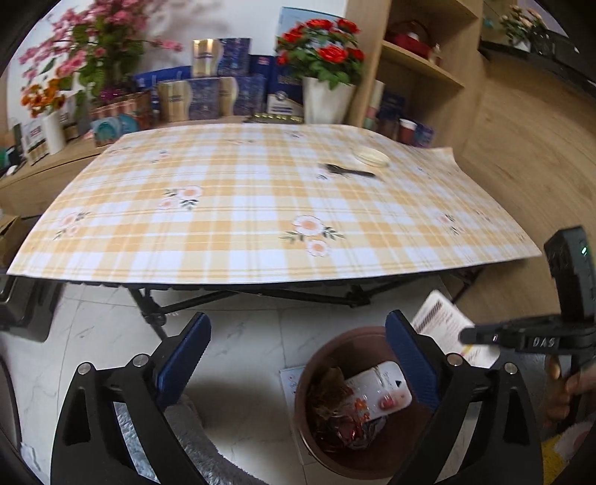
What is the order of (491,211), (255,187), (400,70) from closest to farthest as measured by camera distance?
(255,187) < (491,211) < (400,70)

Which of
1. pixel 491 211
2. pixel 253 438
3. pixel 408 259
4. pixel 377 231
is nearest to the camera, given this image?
pixel 408 259

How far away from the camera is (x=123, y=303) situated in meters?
0.623

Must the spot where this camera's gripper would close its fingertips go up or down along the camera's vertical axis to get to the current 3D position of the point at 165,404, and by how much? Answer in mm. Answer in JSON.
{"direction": "down", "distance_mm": 18}

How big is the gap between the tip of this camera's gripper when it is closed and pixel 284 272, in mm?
87

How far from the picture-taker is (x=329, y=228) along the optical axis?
0.907 feet

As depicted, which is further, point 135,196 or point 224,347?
point 224,347

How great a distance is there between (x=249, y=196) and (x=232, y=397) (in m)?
0.524

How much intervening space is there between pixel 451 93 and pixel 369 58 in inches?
16.49

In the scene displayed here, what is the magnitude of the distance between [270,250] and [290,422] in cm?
51.9

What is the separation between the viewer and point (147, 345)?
547 mm

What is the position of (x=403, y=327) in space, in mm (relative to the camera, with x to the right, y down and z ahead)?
(47, 35, 89)

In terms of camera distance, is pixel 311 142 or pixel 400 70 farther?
pixel 400 70

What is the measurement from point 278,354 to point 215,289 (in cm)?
50.4

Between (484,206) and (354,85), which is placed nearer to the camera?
(484,206)

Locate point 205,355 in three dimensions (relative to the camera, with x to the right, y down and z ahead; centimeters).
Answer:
(-26.4, 31.2, 57.8)

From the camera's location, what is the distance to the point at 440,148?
2.450 feet

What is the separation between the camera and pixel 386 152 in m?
0.578

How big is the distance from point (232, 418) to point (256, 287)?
50.1 centimetres

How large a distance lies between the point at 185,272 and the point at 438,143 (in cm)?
103.2

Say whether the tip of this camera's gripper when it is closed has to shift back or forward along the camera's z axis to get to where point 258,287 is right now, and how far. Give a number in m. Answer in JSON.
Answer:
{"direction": "forward", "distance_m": 0.077}

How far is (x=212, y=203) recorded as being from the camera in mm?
280

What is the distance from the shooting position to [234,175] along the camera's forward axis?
33.9 cm

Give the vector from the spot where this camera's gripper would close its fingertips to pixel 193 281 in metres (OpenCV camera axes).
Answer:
(-0.093, -0.005, 0.062)

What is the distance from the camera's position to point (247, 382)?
543 millimetres

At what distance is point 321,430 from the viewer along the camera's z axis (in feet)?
1.123

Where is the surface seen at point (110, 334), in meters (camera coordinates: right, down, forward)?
(-0.610, 0.284, 0.530)
